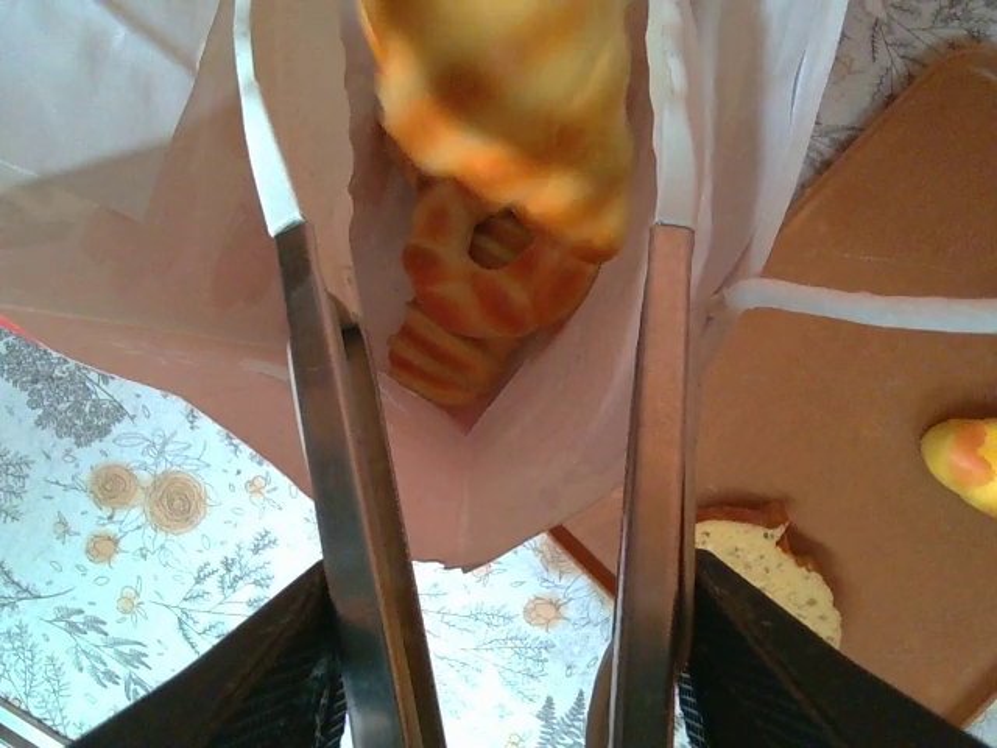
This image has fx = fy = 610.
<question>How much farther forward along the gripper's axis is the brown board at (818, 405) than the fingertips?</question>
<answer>235 mm</answer>
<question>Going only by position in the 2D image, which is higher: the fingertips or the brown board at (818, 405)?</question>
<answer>the brown board at (818, 405)</answer>
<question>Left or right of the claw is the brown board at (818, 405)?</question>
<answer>right</answer>
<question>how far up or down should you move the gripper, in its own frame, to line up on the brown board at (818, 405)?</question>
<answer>down by 99 mm</answer>
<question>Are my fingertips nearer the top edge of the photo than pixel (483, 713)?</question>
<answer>yes</answer>
